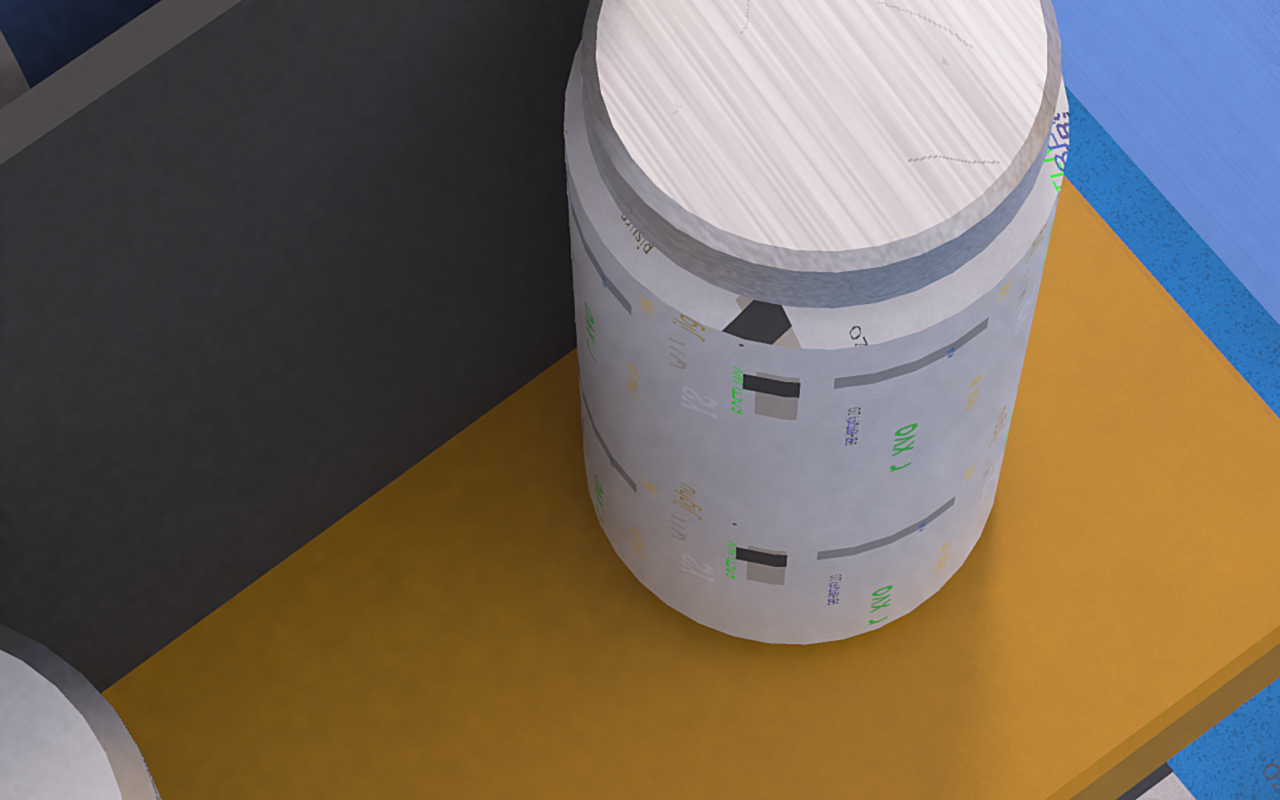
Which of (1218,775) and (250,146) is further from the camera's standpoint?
(1218,775)

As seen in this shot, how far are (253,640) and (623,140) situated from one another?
0.156 meters

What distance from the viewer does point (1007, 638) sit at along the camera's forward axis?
598 millimetres

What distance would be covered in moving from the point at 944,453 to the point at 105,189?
135 millimetres

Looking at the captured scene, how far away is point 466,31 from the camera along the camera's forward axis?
499 mm

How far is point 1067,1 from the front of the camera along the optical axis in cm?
144.4

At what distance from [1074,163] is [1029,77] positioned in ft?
3.326

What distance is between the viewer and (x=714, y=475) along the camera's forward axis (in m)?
0.532

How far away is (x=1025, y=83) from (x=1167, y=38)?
0.925 m

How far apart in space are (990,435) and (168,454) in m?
0.121

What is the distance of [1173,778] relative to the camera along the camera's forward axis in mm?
1381

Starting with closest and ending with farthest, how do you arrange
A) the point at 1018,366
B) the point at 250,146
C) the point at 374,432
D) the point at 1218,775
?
the point at 250,146 < the point at 1018,366 < the point at 374,432 < the point at 1218,775

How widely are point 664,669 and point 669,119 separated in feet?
0.475

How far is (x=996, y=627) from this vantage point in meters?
0.598

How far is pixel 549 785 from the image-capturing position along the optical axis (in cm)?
58.9

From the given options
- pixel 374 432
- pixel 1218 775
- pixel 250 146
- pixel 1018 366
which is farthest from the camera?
pixel 1218 775

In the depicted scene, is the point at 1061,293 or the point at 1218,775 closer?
the point at 1061,293

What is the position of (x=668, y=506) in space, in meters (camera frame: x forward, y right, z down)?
(0.554, 0.004, 0.016)

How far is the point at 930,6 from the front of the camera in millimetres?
481

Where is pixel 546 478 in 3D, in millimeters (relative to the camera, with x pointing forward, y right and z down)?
(609, -15, 13)

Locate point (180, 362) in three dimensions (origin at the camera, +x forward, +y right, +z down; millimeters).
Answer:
(519, -64, -5)

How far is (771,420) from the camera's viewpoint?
1.665 ft
